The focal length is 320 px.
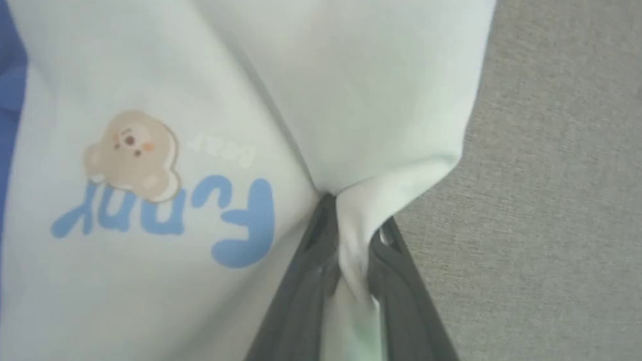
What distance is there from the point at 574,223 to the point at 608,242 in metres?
0.028

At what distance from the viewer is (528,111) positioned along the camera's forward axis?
0.465 feet

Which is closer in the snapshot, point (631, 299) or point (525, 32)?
point (525, 32)

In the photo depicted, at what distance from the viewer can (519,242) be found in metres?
0.150

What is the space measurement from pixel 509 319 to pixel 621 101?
126 millimetres

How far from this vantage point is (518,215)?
0.147 m

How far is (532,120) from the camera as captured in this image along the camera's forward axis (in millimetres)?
143

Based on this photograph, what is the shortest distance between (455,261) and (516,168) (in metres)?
0.052

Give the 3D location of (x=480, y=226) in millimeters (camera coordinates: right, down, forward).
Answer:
(74, 21, 145)

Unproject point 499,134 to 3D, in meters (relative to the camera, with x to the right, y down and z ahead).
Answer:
(0.082, -0.021, 0.141)

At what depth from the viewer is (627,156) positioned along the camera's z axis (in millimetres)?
155

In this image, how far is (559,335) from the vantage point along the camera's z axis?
161 mm

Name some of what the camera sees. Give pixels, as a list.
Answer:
- garment (196, 104)

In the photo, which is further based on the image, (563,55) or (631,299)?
(631,299)

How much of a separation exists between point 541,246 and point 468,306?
48mm

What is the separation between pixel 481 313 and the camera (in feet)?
0.498

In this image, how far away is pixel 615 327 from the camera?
167 millimetres
